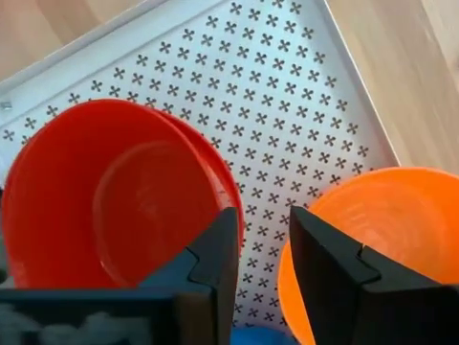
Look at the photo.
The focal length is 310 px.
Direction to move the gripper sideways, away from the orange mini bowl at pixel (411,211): left.
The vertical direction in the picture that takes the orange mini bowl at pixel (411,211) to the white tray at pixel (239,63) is up.
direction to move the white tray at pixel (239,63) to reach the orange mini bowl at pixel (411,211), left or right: right
